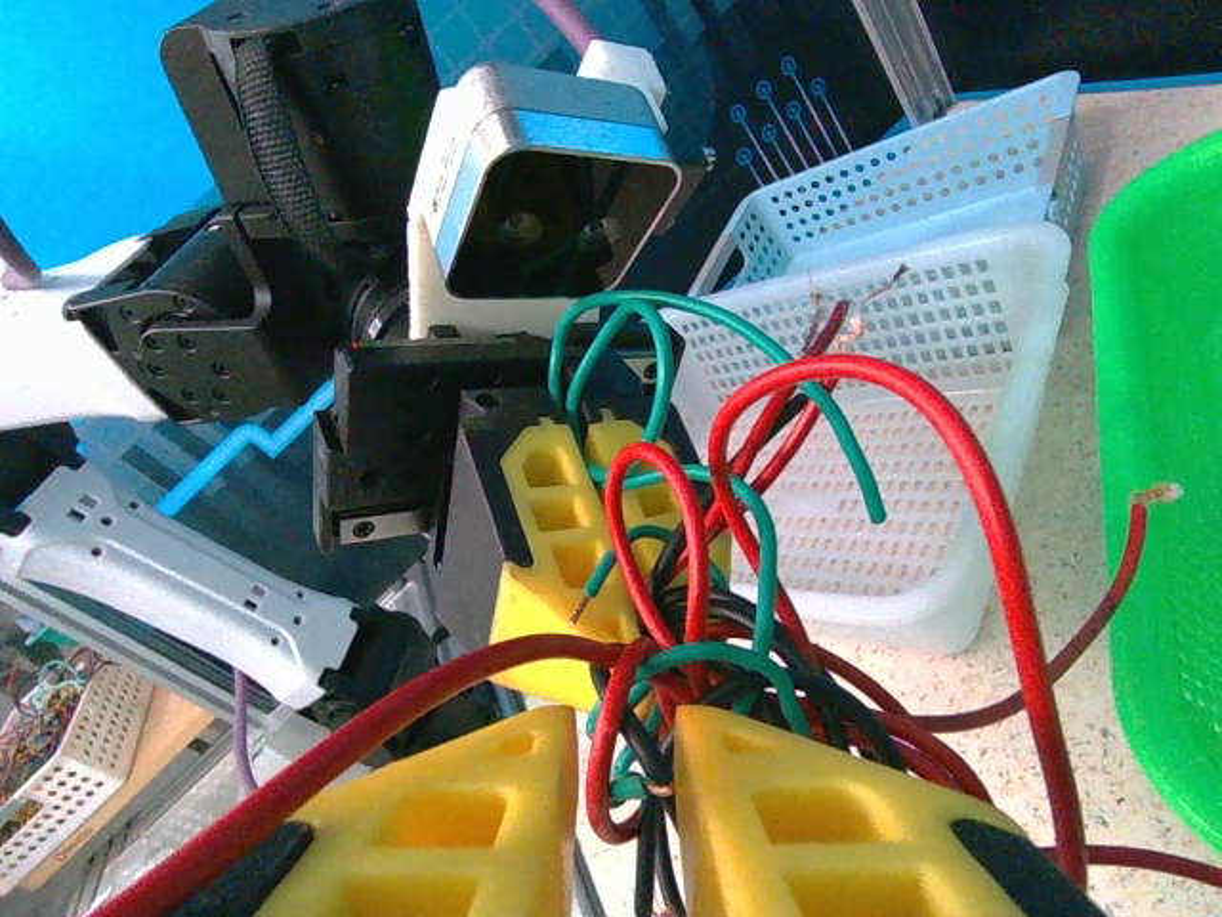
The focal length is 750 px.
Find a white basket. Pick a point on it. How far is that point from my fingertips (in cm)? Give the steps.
Where the fingertips would meet: at (624, 744), depth ≈ 9.3 cm
White basket: at (995, 163), depth ≈ 59.9 cm
Forward = object depth - fingertip depth = 59.9 - 9.3 = 50.6 cm
Right of the fingertips ≈ 30.7 cm
Down from the fingertips ≈ -27.9 cm
Straight-line distance = sqrt(forward^2 + right^2 + down^2) = sqrt(50.6^2 + 30.7^2 + (-27.9)^2) = 65.4 cm
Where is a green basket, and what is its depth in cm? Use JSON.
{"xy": [1156, 239], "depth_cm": 38.6}
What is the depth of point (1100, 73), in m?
0.662
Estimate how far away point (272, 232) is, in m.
0.236
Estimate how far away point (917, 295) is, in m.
0.479
